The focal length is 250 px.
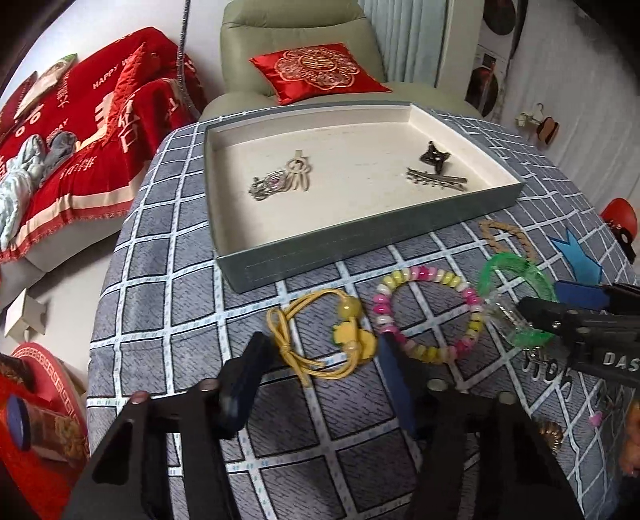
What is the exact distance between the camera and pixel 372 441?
3.80 inches

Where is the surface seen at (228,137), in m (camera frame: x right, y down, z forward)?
(-0.109, -0.157, 0.239)

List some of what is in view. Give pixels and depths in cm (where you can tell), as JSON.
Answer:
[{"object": "silver ornament", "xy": [279, 180], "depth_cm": 19.2}, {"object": "red blanket", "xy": [91, 131]}, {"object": "yellow hair tie", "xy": [320, 339]}, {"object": "green bangle", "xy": [516, 292]}, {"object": "grey checked cloth", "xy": [169, 304], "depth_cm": 13.9}]

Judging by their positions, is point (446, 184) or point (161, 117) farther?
point (161, 117)

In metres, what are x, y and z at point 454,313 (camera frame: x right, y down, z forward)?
(0.081, 0.024, 0.136)

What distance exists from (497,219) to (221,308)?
244mm

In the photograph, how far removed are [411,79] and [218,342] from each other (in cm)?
135.3

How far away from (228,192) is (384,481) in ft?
0.749

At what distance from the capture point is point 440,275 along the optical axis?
146 mm

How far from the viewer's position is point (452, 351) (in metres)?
0.119

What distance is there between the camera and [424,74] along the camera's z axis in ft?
2.710

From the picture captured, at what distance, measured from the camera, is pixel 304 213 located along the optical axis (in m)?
0.177

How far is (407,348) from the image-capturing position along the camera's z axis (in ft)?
0.396

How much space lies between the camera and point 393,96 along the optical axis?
665 millimetres

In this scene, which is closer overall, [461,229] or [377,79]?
[461,229]

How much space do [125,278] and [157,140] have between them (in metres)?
0.669

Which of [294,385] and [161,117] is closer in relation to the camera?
[294,385]

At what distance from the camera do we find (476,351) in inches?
4.77
